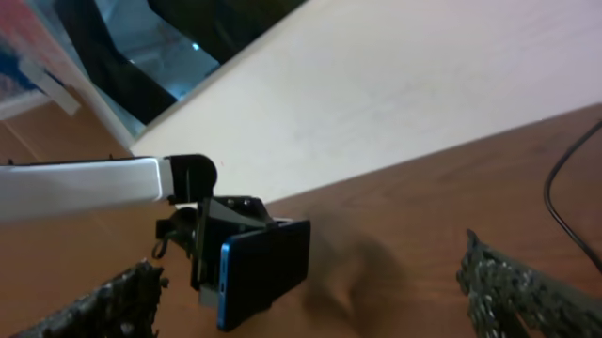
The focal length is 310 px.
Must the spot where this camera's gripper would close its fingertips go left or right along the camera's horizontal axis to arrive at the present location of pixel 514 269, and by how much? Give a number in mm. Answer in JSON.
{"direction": "right", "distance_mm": 54}

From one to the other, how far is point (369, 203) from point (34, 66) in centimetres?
99.5

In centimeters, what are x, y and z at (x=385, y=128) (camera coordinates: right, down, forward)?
(17.3, -7.9, 60.6)

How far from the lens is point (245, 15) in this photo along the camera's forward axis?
0.67m

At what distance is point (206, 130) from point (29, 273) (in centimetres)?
56.2

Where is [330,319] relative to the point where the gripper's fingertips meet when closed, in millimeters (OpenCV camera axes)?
(41, 157, 287)

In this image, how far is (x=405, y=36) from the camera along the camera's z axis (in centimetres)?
50.6

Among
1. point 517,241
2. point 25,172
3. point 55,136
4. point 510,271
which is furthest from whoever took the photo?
point 55,136

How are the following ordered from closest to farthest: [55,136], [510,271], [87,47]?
[510,271] → [55,136] → [87,47]

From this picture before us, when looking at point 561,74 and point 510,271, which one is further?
point 561,74

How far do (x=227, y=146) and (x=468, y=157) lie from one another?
0.57 metres

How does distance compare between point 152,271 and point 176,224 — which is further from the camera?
point 176,224

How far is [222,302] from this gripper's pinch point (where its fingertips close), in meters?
0.17

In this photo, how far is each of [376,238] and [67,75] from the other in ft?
3.32

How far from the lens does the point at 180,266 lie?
0.81 m

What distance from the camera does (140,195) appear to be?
0.37 m

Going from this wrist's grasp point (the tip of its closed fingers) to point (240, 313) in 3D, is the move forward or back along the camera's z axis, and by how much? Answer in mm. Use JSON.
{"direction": "forward", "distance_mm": 153}

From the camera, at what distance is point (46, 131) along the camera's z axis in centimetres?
84.6

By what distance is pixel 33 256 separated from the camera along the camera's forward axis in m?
0.76

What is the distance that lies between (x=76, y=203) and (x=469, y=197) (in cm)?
49.3

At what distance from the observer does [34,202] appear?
30.0 centimetres

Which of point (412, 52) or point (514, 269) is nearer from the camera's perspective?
point (514, 269)

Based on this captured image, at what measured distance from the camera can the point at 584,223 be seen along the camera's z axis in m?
0.31

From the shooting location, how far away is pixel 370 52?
0.54 m

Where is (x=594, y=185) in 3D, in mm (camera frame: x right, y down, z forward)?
(332, 20, 338)

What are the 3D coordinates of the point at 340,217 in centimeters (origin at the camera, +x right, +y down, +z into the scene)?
(8.1, 9.4, 57.7)

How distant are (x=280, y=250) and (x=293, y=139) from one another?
44.0cm
